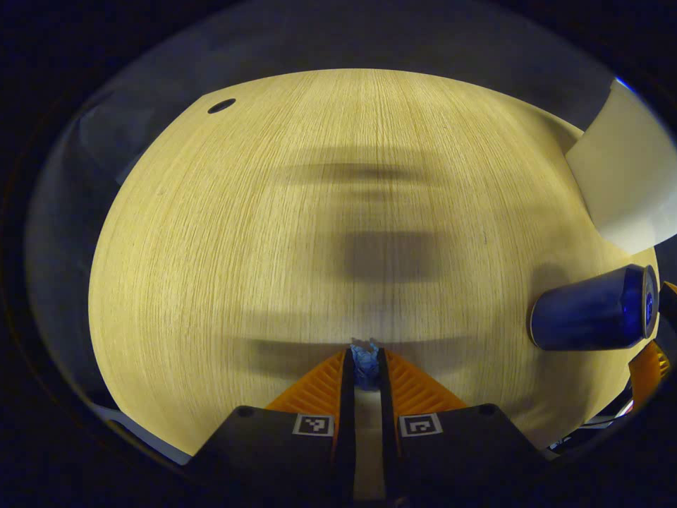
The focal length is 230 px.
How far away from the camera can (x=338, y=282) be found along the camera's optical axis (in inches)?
6.41

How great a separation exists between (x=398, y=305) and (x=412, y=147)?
0.169 metres

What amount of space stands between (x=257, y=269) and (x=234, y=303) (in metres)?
0.038

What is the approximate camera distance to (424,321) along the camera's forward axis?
0.488ft

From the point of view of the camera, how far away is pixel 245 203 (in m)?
0.190

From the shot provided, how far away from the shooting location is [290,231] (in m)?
0.177

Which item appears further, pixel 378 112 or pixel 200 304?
pixel 378 112

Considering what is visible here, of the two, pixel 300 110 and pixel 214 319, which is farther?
pixel 300 110

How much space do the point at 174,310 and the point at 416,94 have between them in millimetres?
411

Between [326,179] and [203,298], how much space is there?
0.160 m

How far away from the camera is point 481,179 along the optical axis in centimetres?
17.8

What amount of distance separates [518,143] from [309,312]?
0.337m

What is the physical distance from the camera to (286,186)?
0.191 m

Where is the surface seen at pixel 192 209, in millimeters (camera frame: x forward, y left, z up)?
(196, 153, 52)

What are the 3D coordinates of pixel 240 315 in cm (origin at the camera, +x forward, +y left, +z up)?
(16.2, 8.0, -5.5)

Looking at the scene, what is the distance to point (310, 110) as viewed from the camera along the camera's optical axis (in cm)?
22.3

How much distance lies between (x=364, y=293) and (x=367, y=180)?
0.108 meters

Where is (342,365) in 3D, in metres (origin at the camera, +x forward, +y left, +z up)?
(0.117, -0.001, -0.074)

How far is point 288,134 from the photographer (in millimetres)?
212

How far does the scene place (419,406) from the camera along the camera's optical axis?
0.076m
